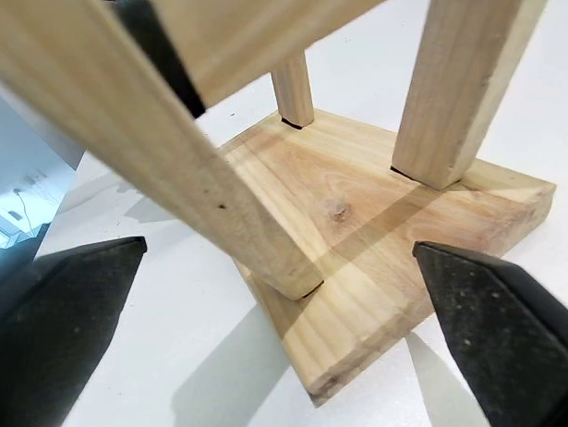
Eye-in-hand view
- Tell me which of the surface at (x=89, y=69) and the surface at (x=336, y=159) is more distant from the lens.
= surface at (x=336, y=159)
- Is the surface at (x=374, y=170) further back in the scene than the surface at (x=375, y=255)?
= yes
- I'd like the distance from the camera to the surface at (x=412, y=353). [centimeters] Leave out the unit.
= 11.6
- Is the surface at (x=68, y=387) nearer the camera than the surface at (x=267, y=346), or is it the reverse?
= surface at (x=68, y=387)
